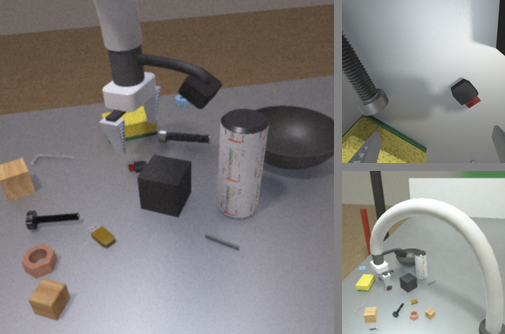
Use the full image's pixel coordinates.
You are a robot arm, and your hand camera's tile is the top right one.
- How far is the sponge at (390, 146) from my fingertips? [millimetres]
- Roughly 58 mm.
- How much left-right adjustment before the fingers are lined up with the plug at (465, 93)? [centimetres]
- Right by 2.7 cm.
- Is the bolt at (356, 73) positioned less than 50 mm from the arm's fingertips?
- Nope.
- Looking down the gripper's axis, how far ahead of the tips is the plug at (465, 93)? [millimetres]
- Roughly 30 mm.
